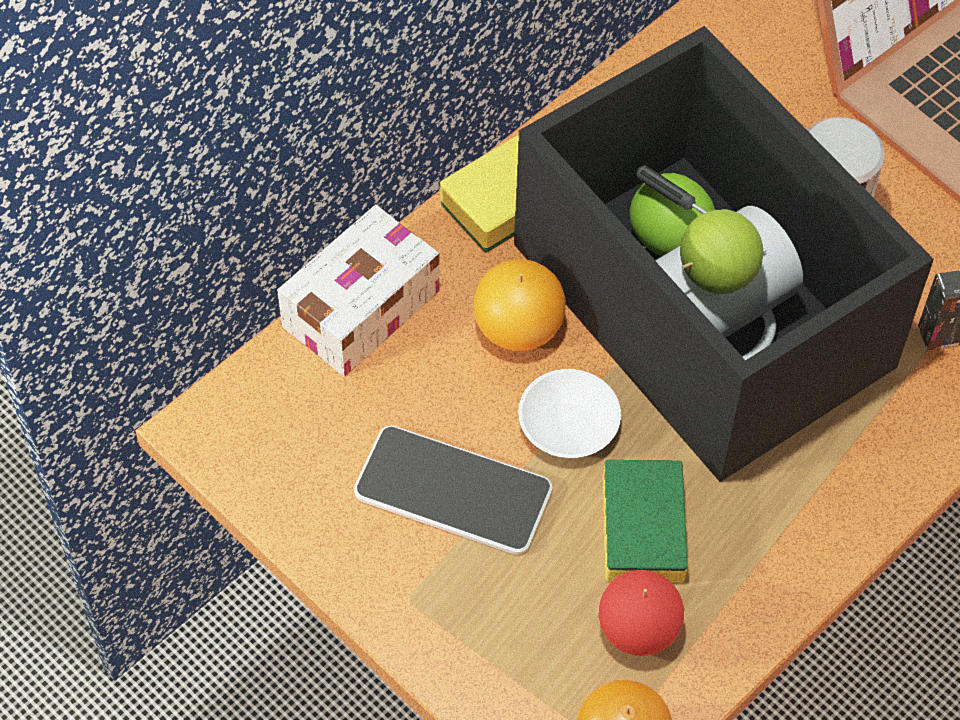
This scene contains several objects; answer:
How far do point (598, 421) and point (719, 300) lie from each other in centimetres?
14.9

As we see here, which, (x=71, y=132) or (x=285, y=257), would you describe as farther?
(x=285, y=257)

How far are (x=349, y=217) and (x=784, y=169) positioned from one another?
62.0cm

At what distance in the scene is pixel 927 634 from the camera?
270.1cm

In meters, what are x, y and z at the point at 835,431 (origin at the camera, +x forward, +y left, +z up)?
(1.865, -0.307, -0.062)

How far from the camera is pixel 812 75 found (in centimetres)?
207.1

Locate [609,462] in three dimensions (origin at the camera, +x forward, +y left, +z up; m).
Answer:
(1.813, -0.109, -0.086)

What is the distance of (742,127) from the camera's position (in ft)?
6.193

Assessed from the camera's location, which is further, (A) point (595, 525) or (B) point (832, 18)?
(B) point (832, 18)

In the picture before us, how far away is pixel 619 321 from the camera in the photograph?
1844 mm

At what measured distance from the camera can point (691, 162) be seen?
2006 millimetres

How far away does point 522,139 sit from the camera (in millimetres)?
1822

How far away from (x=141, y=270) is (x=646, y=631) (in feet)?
2.189

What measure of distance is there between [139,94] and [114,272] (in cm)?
22.3

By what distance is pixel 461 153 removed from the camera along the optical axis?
7.979ft

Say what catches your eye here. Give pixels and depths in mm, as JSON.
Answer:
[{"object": "screwdriver", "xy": [668, 189], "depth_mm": 1869}, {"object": "box", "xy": [359, 290], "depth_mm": 1862}]

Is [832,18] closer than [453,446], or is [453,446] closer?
[453,446]

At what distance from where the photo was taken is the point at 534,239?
6.280 feet
